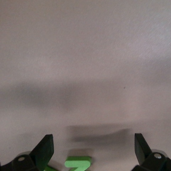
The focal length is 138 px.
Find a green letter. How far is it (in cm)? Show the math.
Location: (78, 162)
Edge pixels: (64, 163), (91, 163)
Apparent span = 91 − 64 = 27 px
Real span ≈ 3.2 cm
Distance = focal length × real span ÷ apparent span = 138 × 3.2 ÷ 27 = 16.4 cm
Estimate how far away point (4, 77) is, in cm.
16.1
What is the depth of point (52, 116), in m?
0.165
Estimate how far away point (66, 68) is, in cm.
15.7
